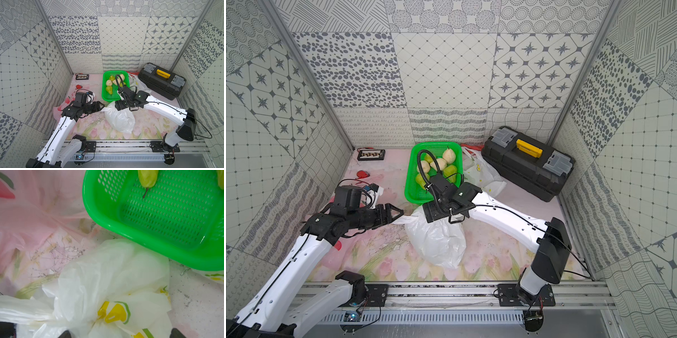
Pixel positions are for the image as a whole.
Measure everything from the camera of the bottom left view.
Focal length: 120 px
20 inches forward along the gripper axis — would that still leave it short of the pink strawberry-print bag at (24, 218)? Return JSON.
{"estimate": false}
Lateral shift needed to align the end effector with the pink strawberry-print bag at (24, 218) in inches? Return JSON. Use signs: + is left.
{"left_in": 8}
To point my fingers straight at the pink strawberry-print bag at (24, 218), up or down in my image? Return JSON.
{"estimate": "up"}
